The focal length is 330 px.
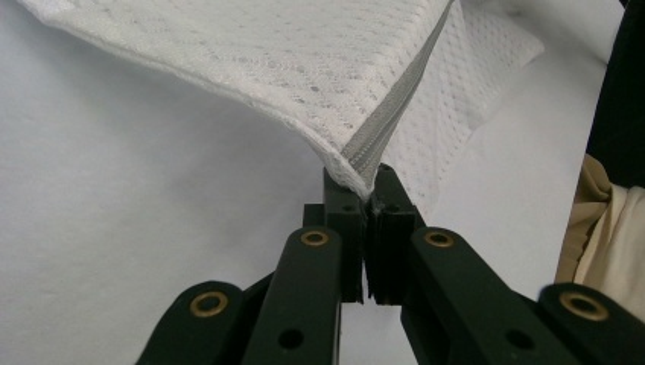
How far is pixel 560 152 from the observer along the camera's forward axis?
0.234 metres

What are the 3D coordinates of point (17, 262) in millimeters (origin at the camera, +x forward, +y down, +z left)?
(92, 22, 86)

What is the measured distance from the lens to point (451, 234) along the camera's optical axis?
2.94 inches

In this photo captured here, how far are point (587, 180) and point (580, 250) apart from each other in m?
0.059

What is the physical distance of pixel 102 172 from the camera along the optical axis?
0.354 ft

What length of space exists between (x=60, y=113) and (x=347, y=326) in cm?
12.6

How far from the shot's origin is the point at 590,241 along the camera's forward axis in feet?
0.721

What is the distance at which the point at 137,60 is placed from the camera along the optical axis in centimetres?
10.7

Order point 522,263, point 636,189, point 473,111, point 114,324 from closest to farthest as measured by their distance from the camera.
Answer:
point 114,324 → point 522,263 → point 473,111 → point 636,189

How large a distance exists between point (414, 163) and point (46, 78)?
0.500ft

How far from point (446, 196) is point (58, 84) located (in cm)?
17.0

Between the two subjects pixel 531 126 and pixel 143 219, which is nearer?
pixel 143 219

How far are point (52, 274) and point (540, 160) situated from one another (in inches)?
10.24

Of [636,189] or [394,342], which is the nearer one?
[394,342]

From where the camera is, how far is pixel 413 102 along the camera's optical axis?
0.181m

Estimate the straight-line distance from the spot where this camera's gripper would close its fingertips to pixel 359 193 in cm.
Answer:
1.8

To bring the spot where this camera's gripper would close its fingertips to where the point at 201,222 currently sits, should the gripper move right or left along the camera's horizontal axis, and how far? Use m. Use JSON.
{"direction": "left", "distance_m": 0.053}

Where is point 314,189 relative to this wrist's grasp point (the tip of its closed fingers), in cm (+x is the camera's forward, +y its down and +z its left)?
(2.4, 0.1, 1.3)

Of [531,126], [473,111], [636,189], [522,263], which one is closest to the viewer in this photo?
[522,263]

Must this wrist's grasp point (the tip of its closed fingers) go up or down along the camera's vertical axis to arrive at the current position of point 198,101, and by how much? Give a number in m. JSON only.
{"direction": "up", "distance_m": 0.034}

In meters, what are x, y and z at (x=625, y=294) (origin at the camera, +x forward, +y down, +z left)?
(0.210, 0.071, -0.194)

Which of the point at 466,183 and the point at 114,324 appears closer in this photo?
the point at 114,324

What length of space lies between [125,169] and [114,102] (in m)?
0.025

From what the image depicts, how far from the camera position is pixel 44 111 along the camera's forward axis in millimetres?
106

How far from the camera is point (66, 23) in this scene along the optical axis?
4.32 inches

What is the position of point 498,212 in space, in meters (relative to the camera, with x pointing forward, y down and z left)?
(0.186, 0.017, -0.099)

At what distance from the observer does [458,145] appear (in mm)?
188
